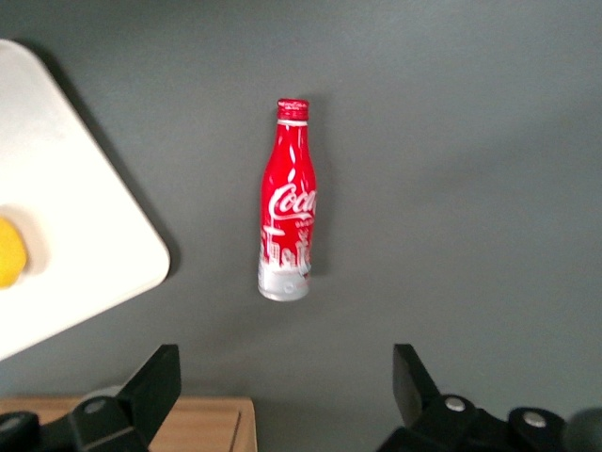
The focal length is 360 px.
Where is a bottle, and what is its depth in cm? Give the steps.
Location: (287, 209)
Edge pixels: (283, 301), (293, 99)
Size in pixels = sqrt((293 - 283)^2 + (301 - 99)^2) = 202 px
Physical size ≈ 18.4 cm
Depth = focal length * physical size / size in pixels = 360 * 18.4 / 202 = 32.8 cm
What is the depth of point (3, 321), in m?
0.42
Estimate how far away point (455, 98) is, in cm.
33.5
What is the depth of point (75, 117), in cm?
34.4
